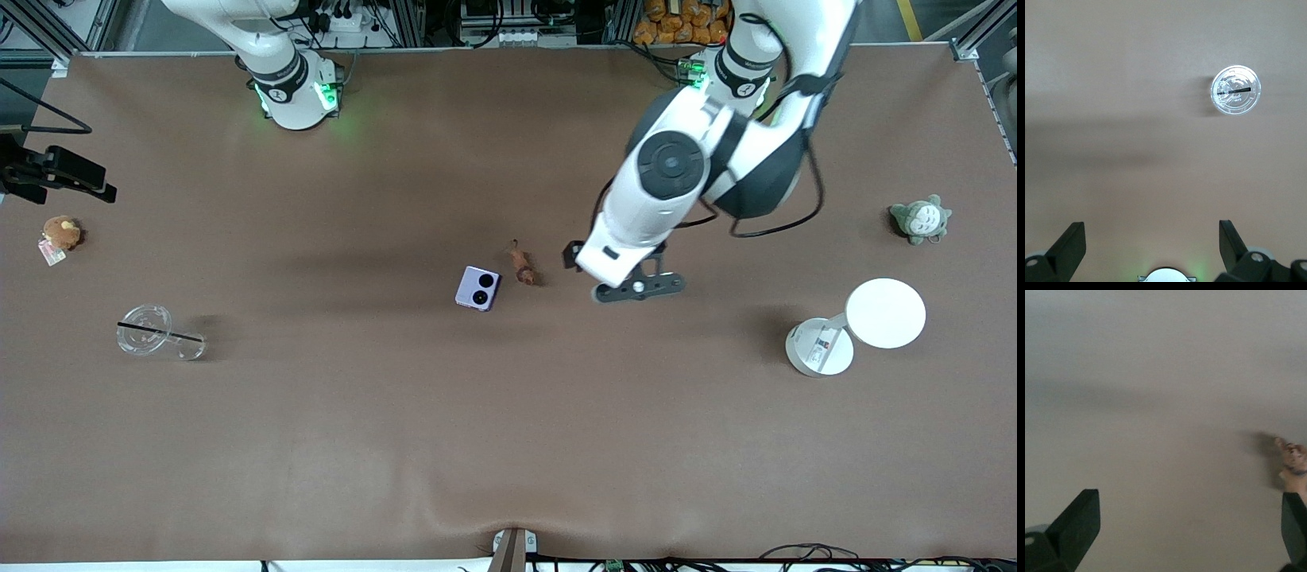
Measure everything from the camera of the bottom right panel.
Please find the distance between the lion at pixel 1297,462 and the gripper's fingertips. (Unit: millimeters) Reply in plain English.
213 millimetres in a straight line.
